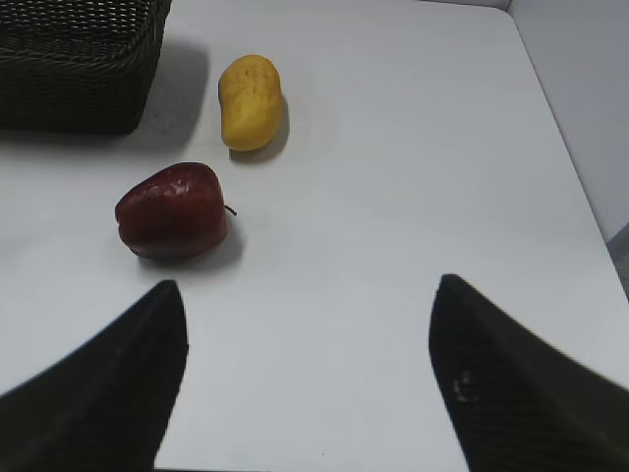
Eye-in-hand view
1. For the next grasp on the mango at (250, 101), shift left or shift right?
left
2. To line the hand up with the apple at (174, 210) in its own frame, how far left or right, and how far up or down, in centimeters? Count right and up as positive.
[-9.5, -6.6]
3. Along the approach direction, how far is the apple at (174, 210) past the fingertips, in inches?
8.7
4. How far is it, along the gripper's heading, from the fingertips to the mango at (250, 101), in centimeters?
35.1
